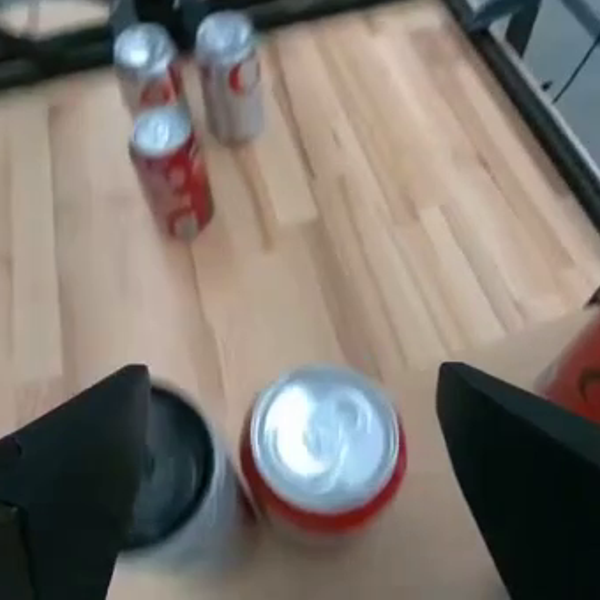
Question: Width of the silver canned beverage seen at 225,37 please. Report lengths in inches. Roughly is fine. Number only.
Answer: 2

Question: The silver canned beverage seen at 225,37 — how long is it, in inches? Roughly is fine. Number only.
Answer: 5

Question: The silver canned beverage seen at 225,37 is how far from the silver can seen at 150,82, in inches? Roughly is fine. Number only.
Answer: 3

